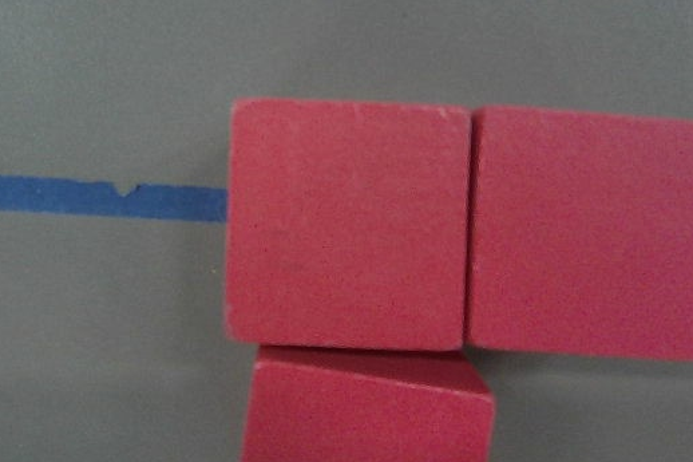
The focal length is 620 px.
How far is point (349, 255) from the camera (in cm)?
12.9
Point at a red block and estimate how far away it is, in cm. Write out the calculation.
Position in the image: (593, 247)
Endpoints: (586, 354), (597, 114)
Apparent size = sqrt((597 - 586)**2 + (354 - 114)**2) = 240 px
True size ~ 4.9 cm
Distance = focal length * true size / apparent size = 620 * 4.9 / 240 = 12.7 cm
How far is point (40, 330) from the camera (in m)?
0.176
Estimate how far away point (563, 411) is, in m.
0.178
